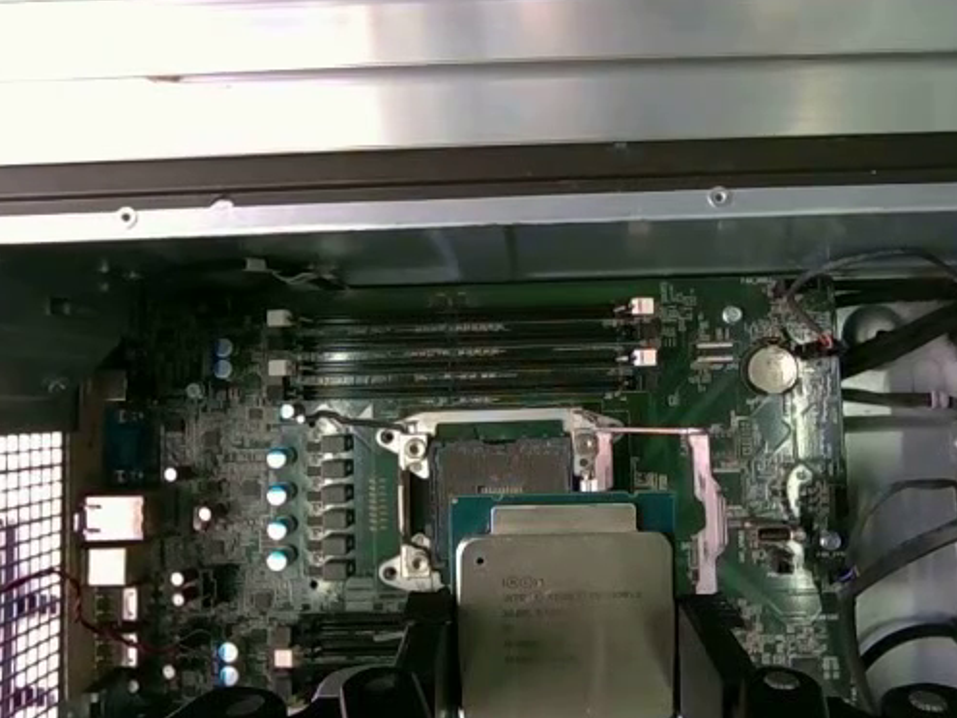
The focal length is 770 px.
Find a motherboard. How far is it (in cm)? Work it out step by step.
Position in the image: (569, 455)
Endpoints: (86, 541), (847, 523)
Size in pixels = √((847 - 86)² + (541 - 523)²) = 761 px
Physical size ≈ 30.2 cm
Distance = focal length · physical size / size in pixels = 770 · 30.2 / 761 = 30.6 cm
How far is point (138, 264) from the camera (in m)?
0.27
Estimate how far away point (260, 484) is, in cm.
32.0
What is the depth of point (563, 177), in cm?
17.7
